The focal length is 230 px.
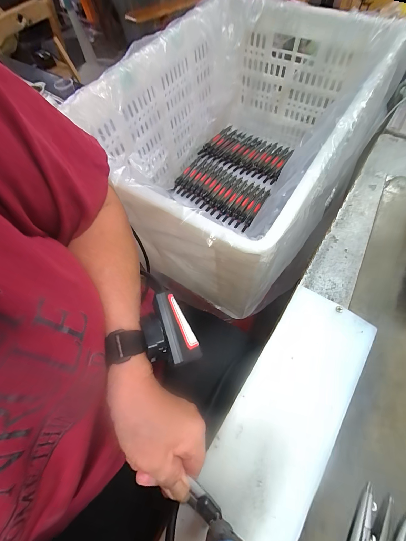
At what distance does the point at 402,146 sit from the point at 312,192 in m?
0.282

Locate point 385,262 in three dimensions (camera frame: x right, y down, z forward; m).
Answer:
(0.230, -0.008, 0.287)

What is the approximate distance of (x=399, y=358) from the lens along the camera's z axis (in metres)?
0.241

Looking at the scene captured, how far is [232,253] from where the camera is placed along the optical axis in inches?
8.94

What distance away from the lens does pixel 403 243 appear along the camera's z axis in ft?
0.976

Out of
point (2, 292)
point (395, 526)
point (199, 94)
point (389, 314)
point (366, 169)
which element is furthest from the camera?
point (199, 94)

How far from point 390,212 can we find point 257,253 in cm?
24.3

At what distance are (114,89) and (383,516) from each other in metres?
0.585

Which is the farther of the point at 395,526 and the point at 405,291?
the point at 405,291

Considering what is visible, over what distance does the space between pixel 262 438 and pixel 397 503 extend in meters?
0.121

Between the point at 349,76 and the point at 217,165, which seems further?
the point at 217,165

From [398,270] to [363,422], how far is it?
0.183 m

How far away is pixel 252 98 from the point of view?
21.84 inches

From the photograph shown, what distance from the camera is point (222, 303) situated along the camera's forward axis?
0.402 m

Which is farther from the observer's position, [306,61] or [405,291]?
[306,61]

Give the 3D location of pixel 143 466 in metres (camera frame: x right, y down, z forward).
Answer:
(-0.044, 0.148, 0.172)

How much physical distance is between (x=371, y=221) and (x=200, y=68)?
0.462 meters

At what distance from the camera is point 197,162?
60.7cm

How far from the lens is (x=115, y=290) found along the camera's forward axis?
22.0 cm

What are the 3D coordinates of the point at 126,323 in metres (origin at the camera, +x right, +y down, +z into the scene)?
(-0.068, 0.049, 0.212)

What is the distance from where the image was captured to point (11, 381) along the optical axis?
0.449 ft

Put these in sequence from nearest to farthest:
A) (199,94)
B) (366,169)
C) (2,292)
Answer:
(2,292)
(366,169)
(199,94)

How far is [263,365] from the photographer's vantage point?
0.243 m
